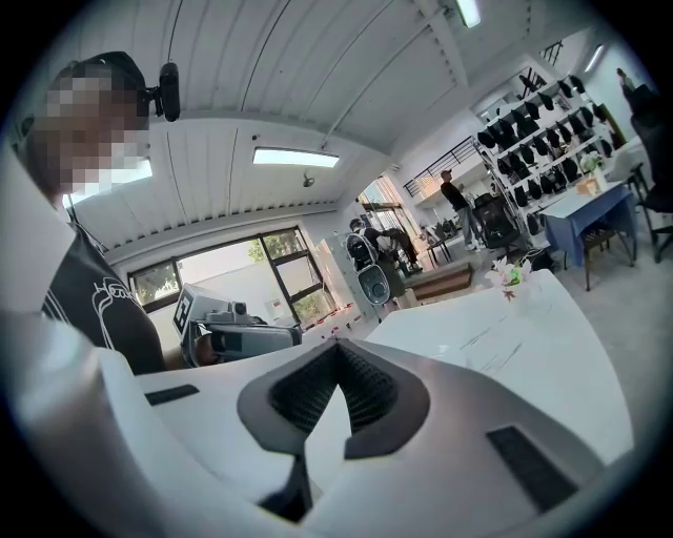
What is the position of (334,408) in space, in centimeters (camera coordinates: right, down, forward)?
(-1.3, 37.3, 32.8)

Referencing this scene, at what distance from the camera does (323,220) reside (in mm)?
3850

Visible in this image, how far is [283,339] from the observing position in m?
0.15

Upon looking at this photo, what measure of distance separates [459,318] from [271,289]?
123.20 inches

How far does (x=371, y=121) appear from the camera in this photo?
192.7cm

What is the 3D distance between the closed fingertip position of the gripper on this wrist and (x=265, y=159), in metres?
1.99

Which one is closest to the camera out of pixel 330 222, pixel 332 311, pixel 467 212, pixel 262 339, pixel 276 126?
pixel 262 339

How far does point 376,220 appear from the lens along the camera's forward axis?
16.254 ft

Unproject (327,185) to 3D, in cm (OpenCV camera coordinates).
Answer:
(-26.9, -172.6, 324.0)

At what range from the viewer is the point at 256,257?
3.04 m

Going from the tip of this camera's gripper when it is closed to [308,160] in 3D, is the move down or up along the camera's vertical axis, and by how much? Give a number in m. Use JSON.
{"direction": "up", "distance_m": 1.406}

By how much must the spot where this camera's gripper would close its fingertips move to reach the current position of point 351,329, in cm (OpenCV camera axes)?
(23.4, 119.4, 280.4)

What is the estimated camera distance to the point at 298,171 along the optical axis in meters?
2.42

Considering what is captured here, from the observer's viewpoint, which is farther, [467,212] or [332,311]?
[332,311]

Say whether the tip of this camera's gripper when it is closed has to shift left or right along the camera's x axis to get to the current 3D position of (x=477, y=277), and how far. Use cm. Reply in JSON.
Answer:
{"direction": "right", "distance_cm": 219.7}

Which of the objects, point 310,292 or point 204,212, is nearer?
point 204,212

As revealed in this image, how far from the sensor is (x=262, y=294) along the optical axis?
2880 mm

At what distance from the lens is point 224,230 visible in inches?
98.33

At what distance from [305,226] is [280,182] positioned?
1213 mm

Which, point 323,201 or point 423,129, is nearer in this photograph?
point 423,129

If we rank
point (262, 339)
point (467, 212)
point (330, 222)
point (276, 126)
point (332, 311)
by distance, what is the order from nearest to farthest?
point (262, 339) < point (276, 126) < point (467, 212) < point (332, 311) < point (330, 222)

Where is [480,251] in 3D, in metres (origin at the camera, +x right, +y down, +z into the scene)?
(2.530, -0.233, 2.315)

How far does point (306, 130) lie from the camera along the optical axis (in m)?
1.54

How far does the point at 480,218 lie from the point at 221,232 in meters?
4.48

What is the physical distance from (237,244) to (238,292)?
3.253 feet

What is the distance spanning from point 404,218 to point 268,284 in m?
4.94

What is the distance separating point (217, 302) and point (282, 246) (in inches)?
136.80
